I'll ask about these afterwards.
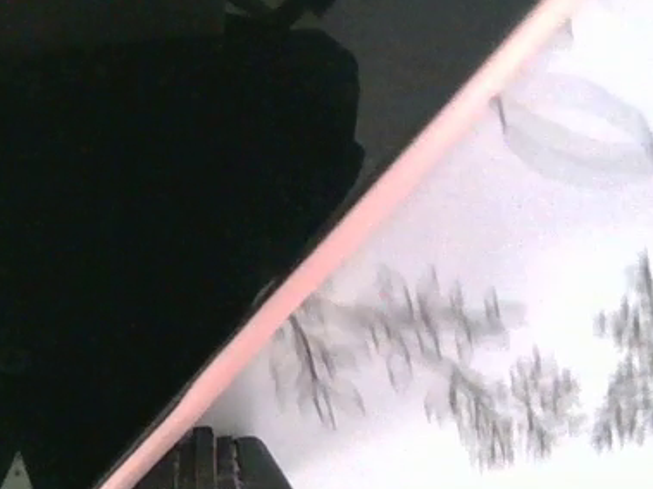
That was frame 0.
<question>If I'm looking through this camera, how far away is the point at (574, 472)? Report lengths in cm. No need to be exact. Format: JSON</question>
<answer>{"result_cm": 11}</answer>
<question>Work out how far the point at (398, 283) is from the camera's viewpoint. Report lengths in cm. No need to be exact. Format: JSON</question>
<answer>{"result_cm": 9}</answer>
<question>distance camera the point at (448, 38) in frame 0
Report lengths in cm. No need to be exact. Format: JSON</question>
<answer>{"result_cm": 7}</answer>
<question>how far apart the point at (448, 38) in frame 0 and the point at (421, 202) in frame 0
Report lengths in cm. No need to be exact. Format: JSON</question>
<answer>{"result_cm": 2}</answer>
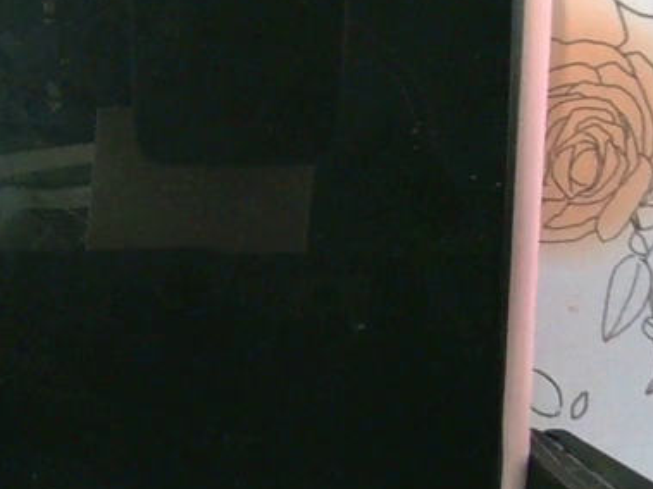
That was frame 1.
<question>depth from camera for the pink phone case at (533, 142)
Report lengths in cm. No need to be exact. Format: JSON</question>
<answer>{"result_cm": 8}</answer>
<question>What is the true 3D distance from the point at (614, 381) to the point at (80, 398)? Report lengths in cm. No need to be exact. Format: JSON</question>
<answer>{"result_cm": 7}</answer>
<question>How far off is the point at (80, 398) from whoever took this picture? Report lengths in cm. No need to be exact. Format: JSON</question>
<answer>{"result_cm": 8}</answer>
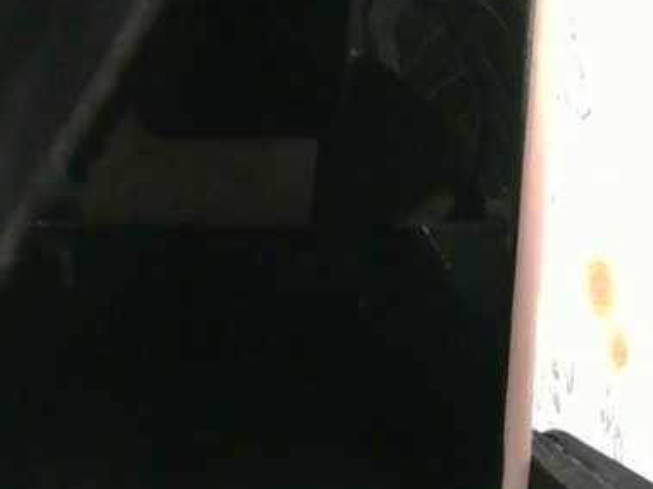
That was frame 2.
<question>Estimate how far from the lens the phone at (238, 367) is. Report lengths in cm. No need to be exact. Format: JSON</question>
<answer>{"result_cm": 8}</answer>
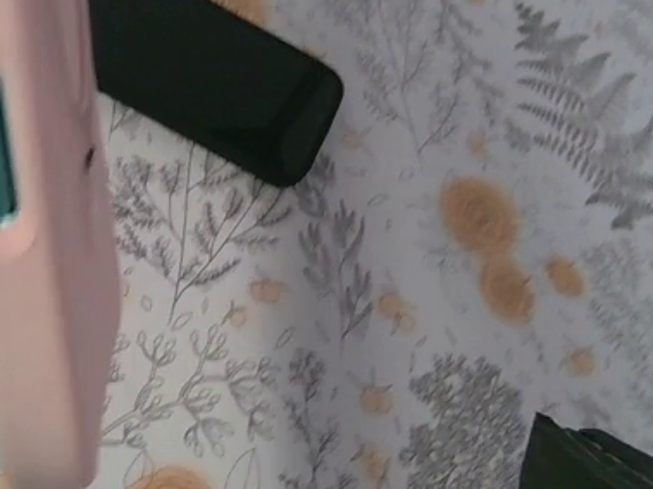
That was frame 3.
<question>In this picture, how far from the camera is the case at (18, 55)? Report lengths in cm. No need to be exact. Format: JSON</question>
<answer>{"result_cm": 8}</answer>
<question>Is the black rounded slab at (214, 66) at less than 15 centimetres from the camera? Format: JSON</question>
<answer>{"result": false}</answer>
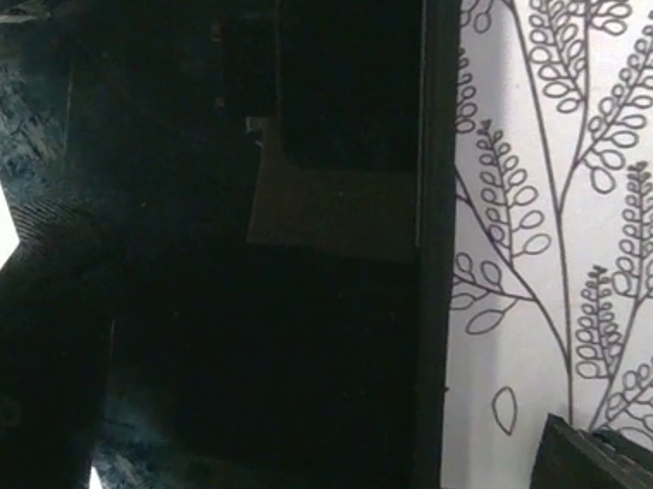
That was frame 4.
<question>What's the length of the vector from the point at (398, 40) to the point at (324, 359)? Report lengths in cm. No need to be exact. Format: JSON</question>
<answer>{"result_cm": 4}</answer>
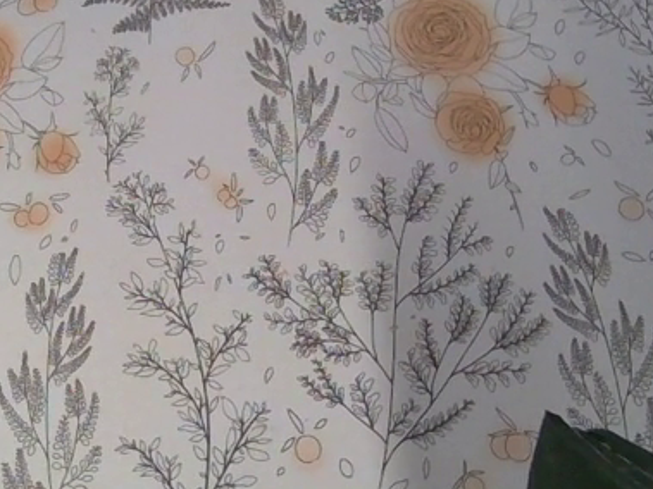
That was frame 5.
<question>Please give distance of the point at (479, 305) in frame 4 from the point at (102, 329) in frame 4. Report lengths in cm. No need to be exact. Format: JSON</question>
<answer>{"result_cm": 5}</answer>
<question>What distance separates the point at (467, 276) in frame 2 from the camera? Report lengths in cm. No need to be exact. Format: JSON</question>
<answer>{"result_cm": 8}</answer>
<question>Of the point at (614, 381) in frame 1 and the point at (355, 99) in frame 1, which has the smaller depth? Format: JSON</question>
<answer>{"result": "point at (355, 99) in frame 1"}</answer>
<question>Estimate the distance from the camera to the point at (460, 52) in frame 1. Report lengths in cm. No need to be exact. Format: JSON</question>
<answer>{"result_cm": 7}</answer>
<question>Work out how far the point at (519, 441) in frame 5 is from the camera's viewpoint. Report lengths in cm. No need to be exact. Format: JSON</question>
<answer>{"result_cm": 26}</answer>
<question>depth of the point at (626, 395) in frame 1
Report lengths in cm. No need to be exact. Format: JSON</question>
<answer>{"result_cm": 11}</answer>
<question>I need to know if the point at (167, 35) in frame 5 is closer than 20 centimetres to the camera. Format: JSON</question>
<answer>{"result": false}</answer>
